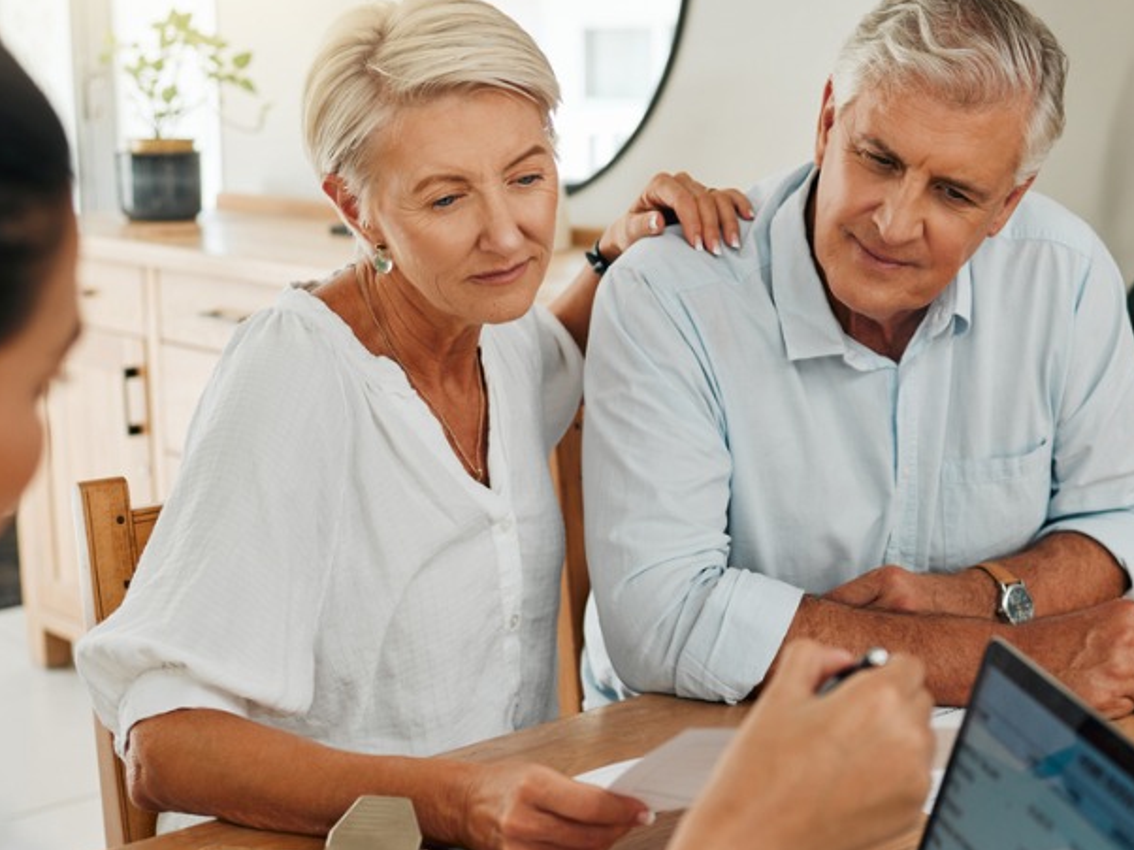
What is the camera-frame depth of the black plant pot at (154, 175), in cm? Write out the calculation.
Edges: (159, 138), (159, 222)
Physical size parallel to the image plane: about 19.5 cm
Size in the image = 222 - 138 = 84 px
Focal length: about 1590 px
Distance = focal length * physical size / size in the image = 1590 * 19.5 / 84 = 369.1 cm
